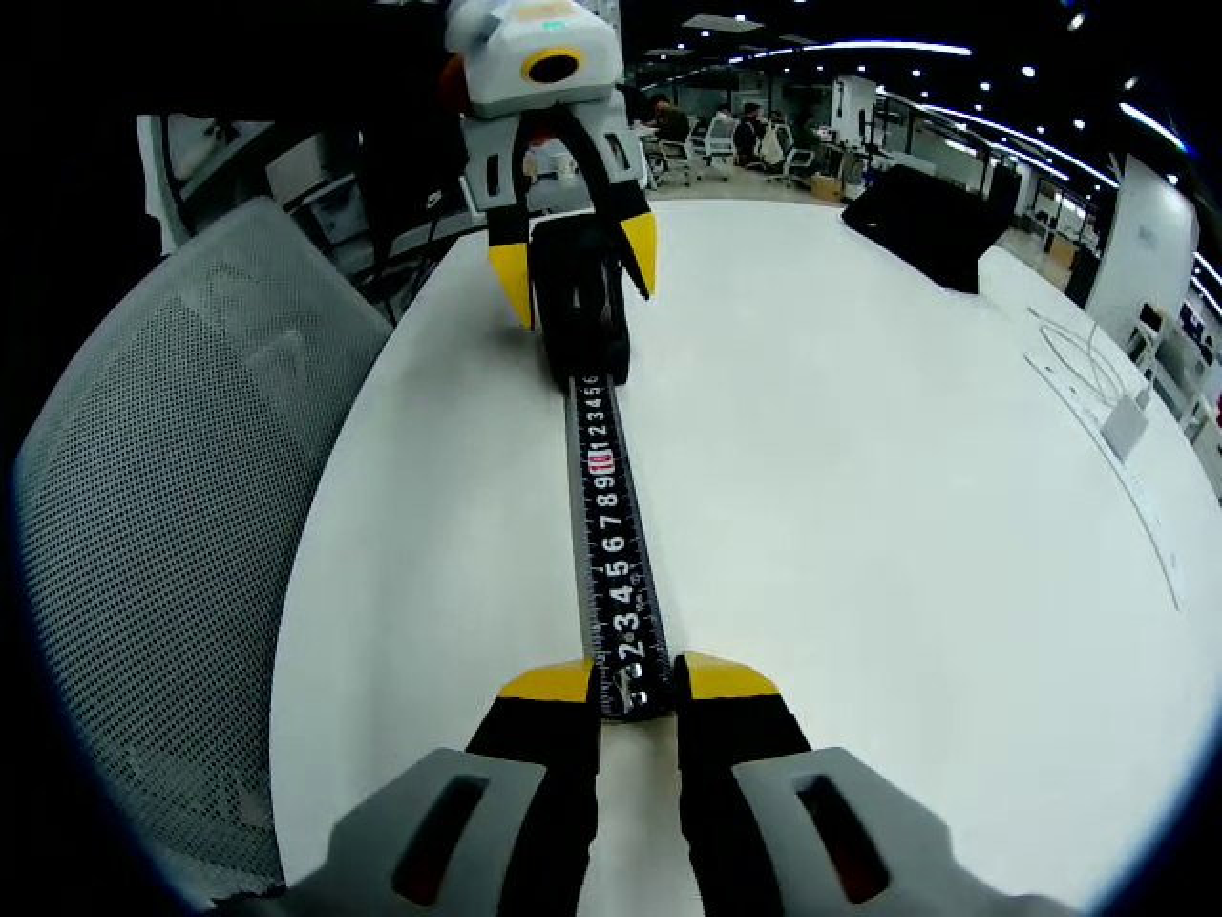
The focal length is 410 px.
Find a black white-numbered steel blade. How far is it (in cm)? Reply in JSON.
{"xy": [625, 640], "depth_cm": 12.1}
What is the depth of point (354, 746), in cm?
10.1
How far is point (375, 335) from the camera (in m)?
0.294
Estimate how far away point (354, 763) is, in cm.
9.7
